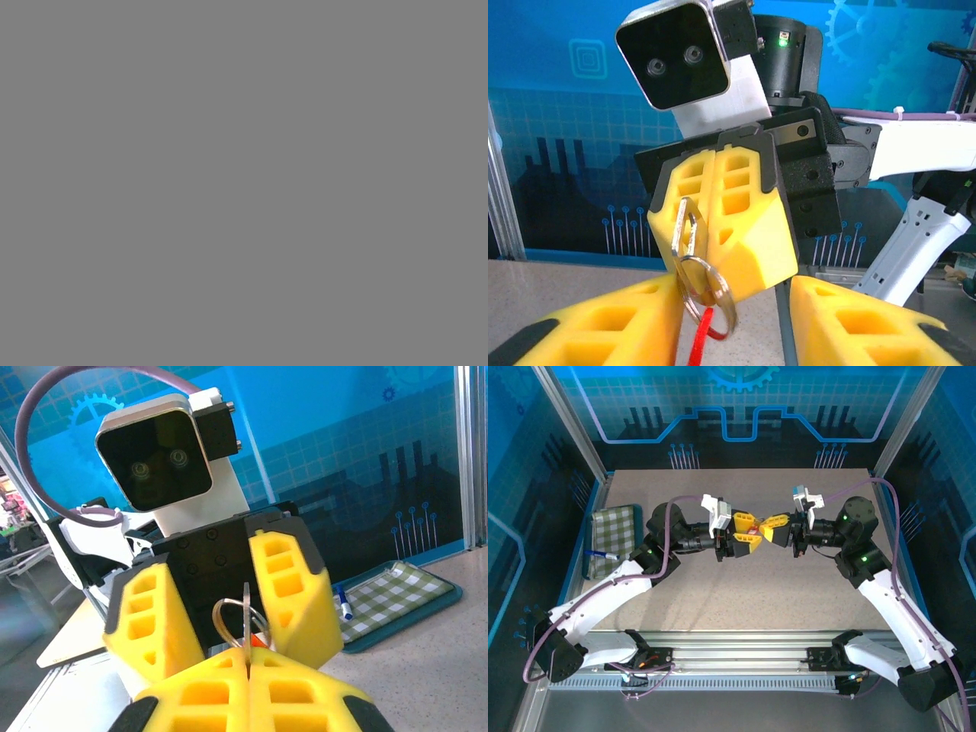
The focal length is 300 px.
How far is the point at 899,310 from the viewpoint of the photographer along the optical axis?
6.8 centimetres

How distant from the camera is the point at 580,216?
29.42 inches

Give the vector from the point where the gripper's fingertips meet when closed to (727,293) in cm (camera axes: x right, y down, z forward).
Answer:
(-0.3, -0.3, -0.9)

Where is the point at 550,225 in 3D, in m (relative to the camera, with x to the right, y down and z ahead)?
(-0.470, 0.111, 0.761)

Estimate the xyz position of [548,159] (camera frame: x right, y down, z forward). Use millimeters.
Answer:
(-434, -55, 693)

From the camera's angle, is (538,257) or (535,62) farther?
(538,257)

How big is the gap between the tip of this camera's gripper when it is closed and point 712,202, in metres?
0.031

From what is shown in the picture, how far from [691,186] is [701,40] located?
0.205ft

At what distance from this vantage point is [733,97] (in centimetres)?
15.8

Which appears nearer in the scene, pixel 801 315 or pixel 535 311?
pixel 801 315

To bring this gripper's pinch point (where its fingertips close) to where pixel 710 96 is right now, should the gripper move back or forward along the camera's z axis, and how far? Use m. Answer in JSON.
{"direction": "forward", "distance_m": 0.048}

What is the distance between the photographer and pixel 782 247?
99 mm

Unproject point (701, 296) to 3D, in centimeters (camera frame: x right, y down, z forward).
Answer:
(-0.9, 3.3, 8.6)

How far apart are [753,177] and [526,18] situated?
2.327ft

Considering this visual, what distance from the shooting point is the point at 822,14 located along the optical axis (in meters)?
0.559

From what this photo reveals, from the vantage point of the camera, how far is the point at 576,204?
2.412 ft

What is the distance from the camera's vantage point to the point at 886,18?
1.829 feet

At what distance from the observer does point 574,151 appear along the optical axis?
68.3cm

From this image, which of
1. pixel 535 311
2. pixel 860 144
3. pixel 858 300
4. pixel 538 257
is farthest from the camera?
pixel 538 257

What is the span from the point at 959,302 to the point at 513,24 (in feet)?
3.674

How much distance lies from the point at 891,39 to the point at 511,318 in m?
0.912

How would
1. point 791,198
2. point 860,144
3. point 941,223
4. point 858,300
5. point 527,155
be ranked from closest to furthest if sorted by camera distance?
point 858,300, point 791,198, point 860,144, point 941,223, point 527,155

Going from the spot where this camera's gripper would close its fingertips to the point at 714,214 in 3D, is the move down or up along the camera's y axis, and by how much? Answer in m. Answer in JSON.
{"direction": "up", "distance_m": 0.023}

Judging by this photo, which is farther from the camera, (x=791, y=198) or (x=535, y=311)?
(x=535, y=311)

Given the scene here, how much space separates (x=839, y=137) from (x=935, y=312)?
626mm

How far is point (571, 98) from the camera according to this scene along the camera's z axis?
0.638 meters

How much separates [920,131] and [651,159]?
0.264 meters
